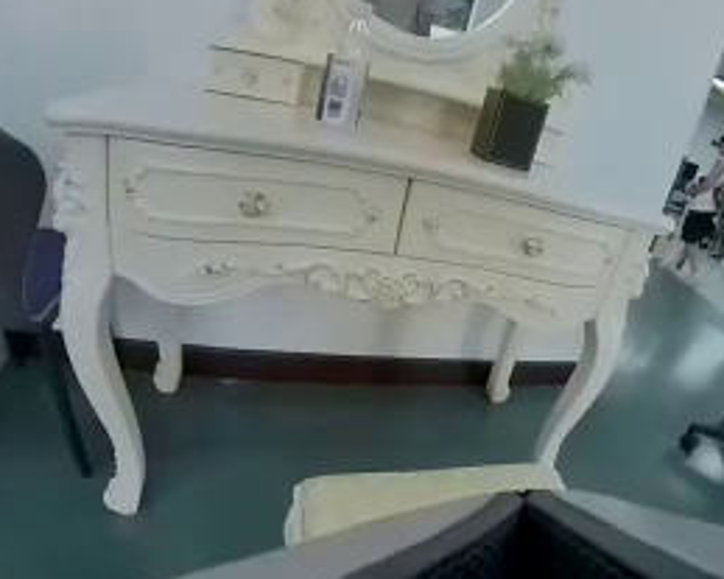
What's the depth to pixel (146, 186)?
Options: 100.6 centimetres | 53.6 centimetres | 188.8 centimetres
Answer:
53.6 centimetres
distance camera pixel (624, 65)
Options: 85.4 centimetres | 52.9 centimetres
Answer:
85.4 centimetres
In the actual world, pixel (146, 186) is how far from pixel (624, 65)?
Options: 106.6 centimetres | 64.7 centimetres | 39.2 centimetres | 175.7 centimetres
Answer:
106.6 centimetres
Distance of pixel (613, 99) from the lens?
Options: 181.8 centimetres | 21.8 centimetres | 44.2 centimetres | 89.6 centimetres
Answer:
89.6 centimetres
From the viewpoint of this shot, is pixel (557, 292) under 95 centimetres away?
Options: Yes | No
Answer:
Yes
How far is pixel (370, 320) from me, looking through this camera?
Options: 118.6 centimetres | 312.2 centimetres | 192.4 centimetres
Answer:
118.6 centimetres
